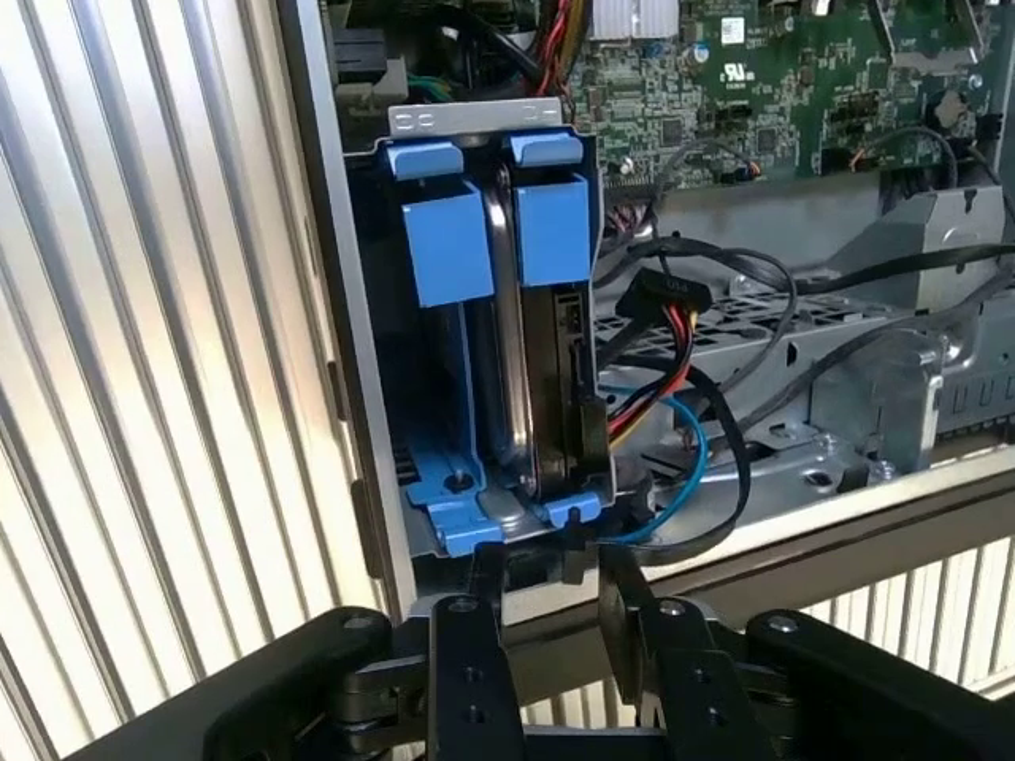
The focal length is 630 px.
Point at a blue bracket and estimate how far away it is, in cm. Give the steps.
Location: (555, 246)
Opposite edges: (550, 184), (557, 282)
Size in the image = √((557 - 550)² + (282 - 184)²) = 98 px
Real size ≈ 2.6 cm
Depth = focal length × real size / size in the image = 630 × 2.6 / 98 = 16.7 cm
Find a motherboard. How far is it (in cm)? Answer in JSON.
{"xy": [795, 83], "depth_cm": 33.0}
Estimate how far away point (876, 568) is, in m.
0.23
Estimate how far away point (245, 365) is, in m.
0.31
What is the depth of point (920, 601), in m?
0.52
